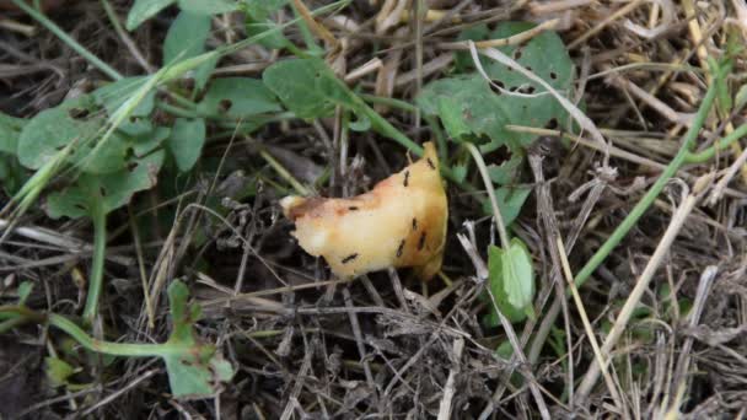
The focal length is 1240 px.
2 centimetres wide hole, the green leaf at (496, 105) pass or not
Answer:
No.
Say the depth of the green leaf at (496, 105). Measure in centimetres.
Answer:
Somewhere near 29.9 centimetres.
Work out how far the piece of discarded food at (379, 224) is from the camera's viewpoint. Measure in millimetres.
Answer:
The camera is 278 millimetres from the piece of discarded food at (379, 224).
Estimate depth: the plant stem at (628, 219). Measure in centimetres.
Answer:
Roughly 27.7 centimetres.
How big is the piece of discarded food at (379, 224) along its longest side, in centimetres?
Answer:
It comes to about 3.4 centimetres.
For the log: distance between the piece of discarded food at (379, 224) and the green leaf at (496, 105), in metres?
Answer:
The distance is about 0.045 metres.
